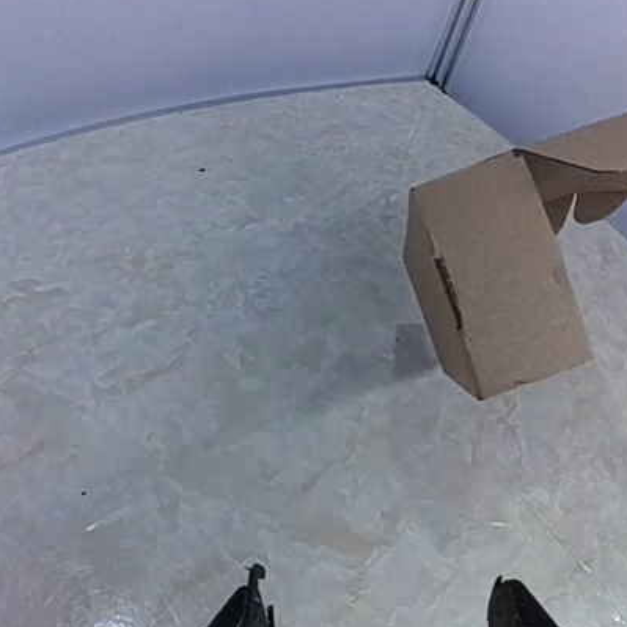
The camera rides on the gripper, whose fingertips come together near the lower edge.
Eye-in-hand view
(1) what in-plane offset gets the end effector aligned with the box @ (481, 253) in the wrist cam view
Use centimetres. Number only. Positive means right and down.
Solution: [+4.3, -2.0]
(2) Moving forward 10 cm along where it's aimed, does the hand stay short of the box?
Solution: Yep.
